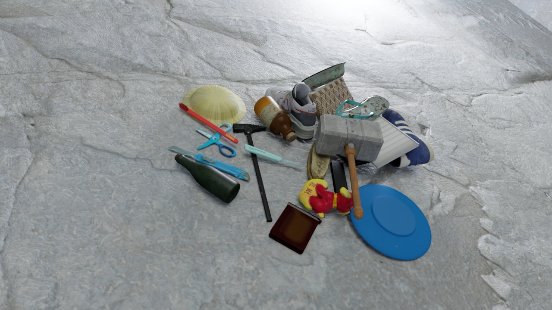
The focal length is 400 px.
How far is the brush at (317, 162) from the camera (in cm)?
107.9
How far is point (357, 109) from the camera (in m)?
1.128
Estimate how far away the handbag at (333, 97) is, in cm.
123.3
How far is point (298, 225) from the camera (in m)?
0.903
